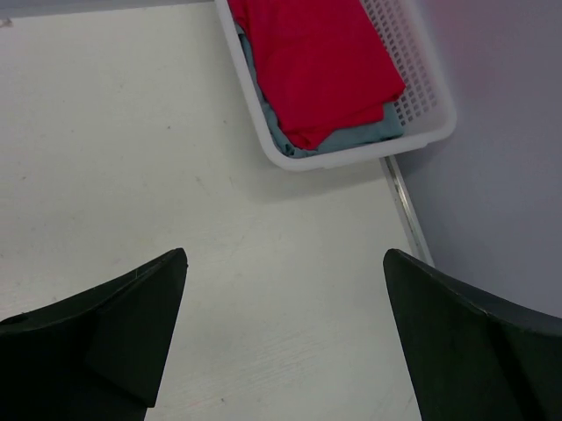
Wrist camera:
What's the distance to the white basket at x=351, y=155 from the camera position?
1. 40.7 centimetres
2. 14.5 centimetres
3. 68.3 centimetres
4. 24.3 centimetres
1. 40.7 centimetres

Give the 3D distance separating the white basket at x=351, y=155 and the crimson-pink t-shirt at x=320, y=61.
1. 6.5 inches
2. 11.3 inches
1. 6.5 inches

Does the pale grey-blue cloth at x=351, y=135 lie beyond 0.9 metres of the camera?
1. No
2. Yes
1. No

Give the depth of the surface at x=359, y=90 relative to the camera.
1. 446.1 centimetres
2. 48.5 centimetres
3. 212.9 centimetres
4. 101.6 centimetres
2. 48.5 centimetres

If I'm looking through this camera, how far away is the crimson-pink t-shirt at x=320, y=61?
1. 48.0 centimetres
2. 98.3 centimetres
1. 48.0 centimetres

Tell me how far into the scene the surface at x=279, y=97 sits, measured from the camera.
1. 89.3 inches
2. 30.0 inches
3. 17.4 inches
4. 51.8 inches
3. 17.4 inches

